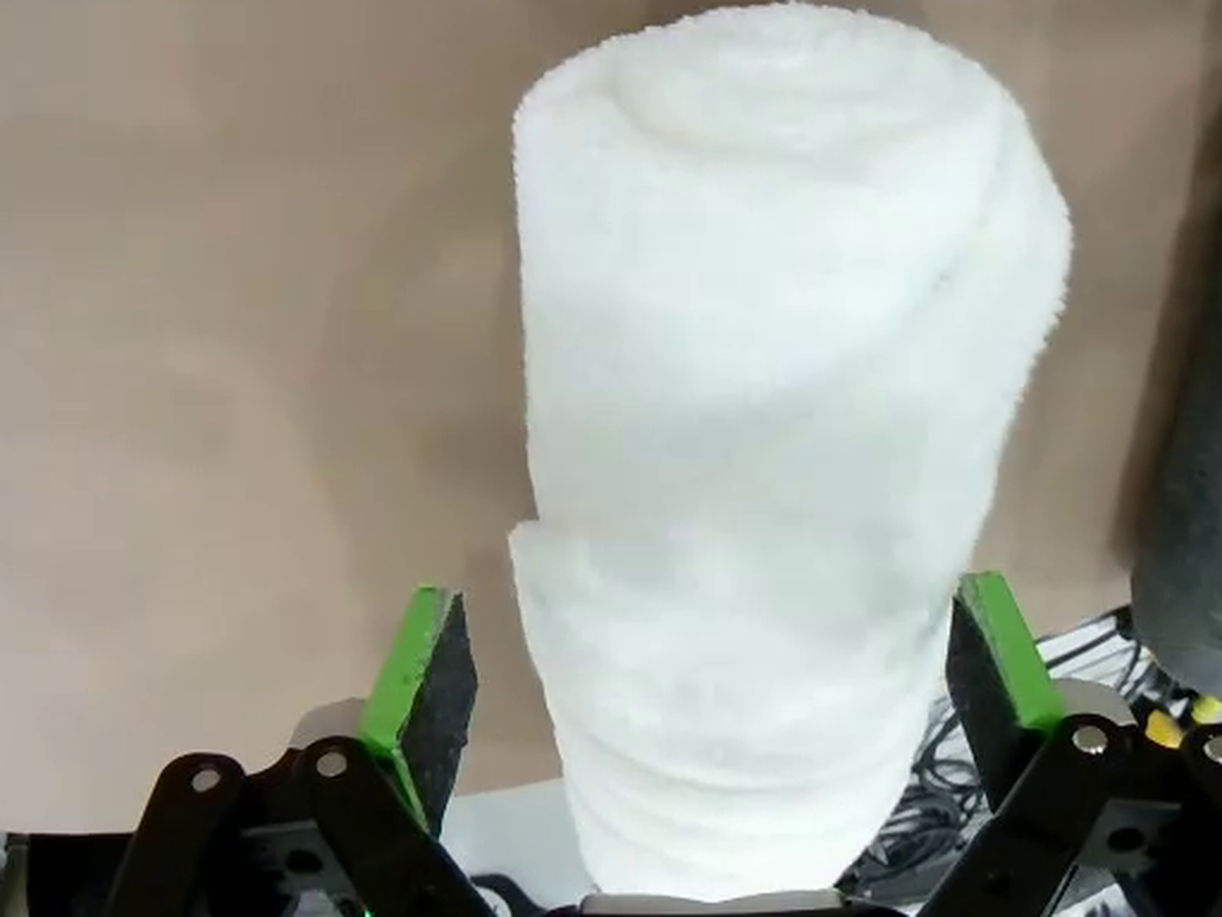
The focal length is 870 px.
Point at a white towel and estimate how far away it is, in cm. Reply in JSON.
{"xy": [772, 397], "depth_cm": 10.6}
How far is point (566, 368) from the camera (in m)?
0.114
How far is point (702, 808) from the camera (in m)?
0.152
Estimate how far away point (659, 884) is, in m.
0.173
